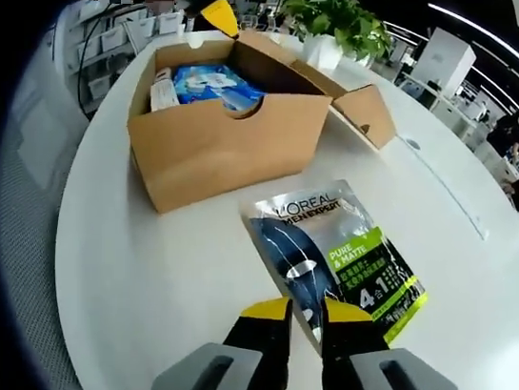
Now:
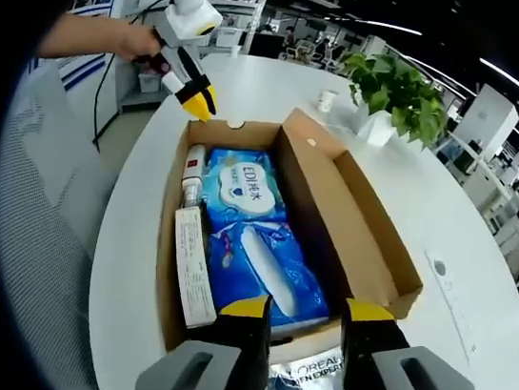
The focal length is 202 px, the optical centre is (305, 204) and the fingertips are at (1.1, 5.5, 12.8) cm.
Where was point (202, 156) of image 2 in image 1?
[169, 72]
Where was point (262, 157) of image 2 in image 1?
[221, 69]
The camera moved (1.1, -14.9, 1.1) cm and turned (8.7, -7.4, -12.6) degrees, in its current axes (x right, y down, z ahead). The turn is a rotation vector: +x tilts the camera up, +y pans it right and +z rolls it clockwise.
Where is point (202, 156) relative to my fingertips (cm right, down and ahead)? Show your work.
Same point in image 1: (169, 72)
Lens distortion: too large to triangulate
Estimated depth: about 26.1 cm
Right of the camera: about -15.1 cm
Down from the camera: about -6.9 cm
From the fingertips = (right, down, depth) - fingertips = (-15.1, -6.9, 26.1) - (1.1, 5.5, 12.8) = (-16.2, -12.4, 13.3) cm
Between the fingers? no
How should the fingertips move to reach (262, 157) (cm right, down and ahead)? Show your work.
Same point in image 1: (221, 69)
Lens distortion: too large to triangulate
Estimated depth: about 32.6 cm
Right of the camera: about -7.3 cm
Down from the camera: about -7.8 cm
From the fingertips = (right, down, depth) - fingertips = (-7.3, -7.8, 32.6) - (1.1, 5.5, 12.8) = (-8.4, -13.3, 19.8) cm
Between the fingers? no
